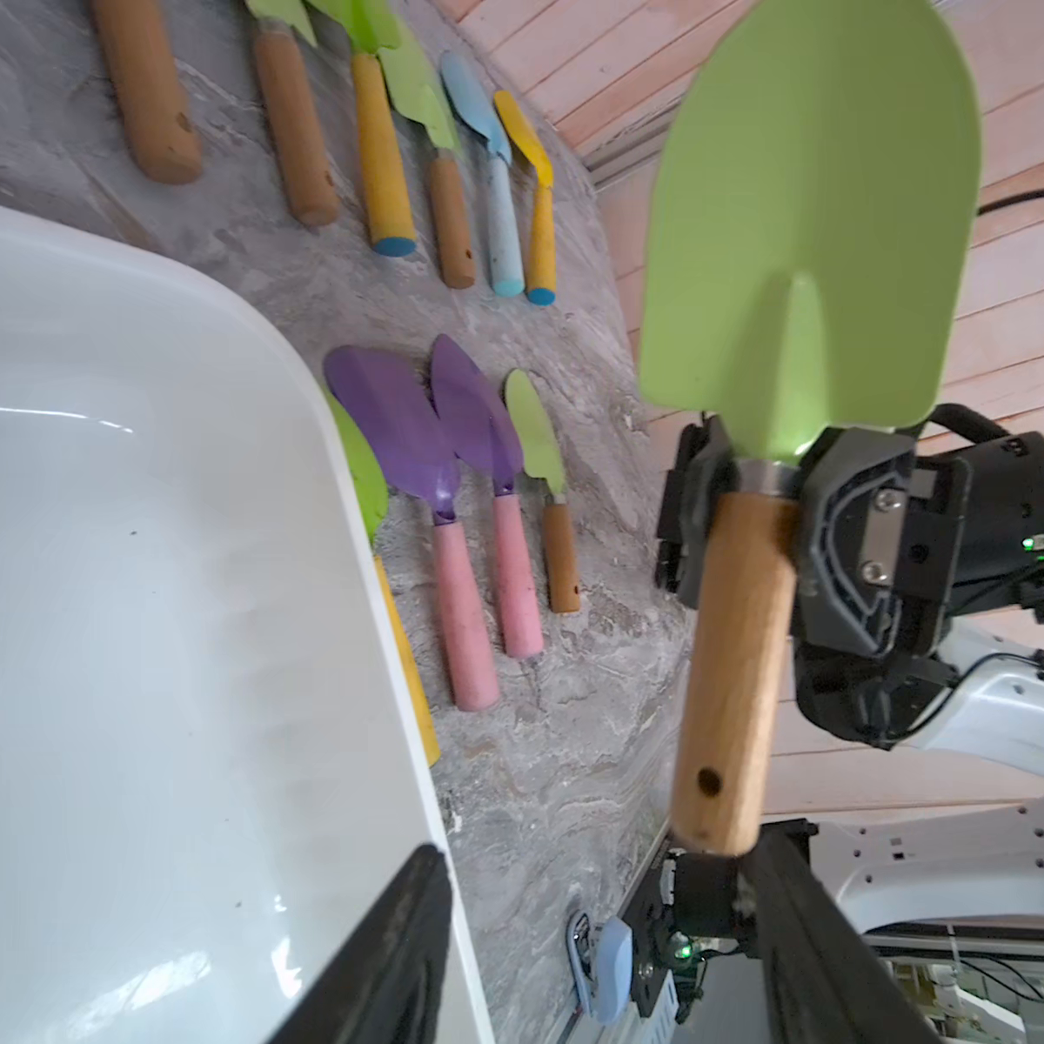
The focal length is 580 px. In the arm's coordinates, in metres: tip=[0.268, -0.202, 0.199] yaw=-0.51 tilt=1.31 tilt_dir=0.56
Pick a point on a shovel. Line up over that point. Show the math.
Shovel: pixel (807, 273)
Spot straight below the gripper: (69, 885)
Offset right in the image ≈ 0.005 m
Offset up in the image ≈ 0.112 m
Image right, in the arm's axes = (cos(yaw), sin(yaw)) = (cos(-0.51), sin(-0.51)) = (0.873, -0.488)
Image up, in the arm's axes = (-sin(yaw), cos(yaw)) = (0.488, 0.873)
Move = offset right · image right + offset up · image up = 0.005 · (0.873, -0.488) + 0.112 · (0.488, 0.873) = (0.059, 0.095) m
New position = tip + move = (0.268, -0.202) + (0.059, 0.095) = (0.327, -0.107) m
Distance to move = √(0.059² + 0.095²) = 0.112 m
Lined up before moving (within 0.02 m)? 0.112 ≥ 0.02, so no
